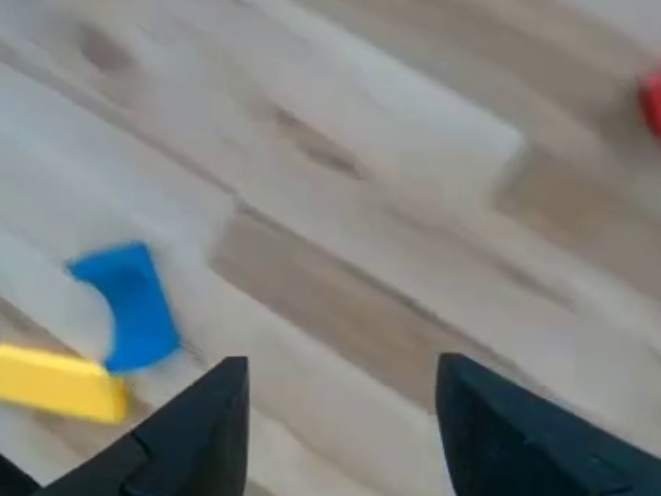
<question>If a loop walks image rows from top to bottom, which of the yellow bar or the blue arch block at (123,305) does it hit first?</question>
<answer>the blue arch block</answer>
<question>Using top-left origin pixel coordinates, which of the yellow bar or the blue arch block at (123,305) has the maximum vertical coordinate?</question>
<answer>the yellow bar</answer>
